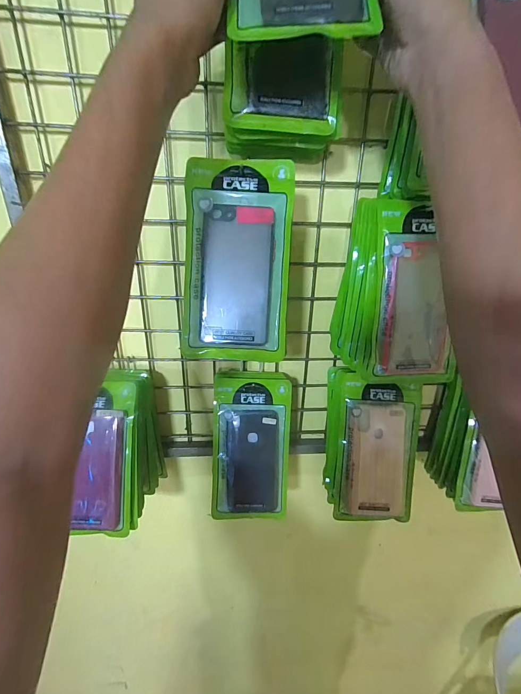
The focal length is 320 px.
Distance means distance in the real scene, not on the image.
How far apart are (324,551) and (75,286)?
0.780 metres

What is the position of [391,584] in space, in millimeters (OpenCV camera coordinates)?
(518, 939, 1255)

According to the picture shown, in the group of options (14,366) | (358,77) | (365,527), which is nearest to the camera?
(14,366)

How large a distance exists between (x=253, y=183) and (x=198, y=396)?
0.349 metres

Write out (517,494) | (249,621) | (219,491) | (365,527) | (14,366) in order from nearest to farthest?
(14,366)
(517,494)
(219,491)
(365,527)
(249,621)

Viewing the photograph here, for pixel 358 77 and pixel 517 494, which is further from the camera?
pixel 358 77

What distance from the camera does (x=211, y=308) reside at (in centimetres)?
33.7

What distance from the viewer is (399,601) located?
1.230 m

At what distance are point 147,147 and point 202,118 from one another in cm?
24.0

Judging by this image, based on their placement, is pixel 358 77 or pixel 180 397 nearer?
pixel 358 77

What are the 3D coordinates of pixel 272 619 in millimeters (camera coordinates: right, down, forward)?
(29, 686, 790)

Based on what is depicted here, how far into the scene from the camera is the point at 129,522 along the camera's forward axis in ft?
1.405

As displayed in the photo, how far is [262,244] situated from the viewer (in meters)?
0.336

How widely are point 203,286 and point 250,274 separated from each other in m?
0.051

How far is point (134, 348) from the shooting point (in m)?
0.511

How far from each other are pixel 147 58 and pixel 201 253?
0.518 feet

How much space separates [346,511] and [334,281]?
0.333 m

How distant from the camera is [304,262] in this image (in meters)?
0.469

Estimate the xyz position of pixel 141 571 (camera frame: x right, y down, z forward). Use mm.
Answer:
(-258, 488, 679)

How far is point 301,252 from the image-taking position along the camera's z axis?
0.467 meters

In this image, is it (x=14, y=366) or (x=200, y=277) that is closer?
(x=14, y=366)

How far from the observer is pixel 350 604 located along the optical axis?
81.6 centimetres

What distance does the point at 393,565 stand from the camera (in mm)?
1277
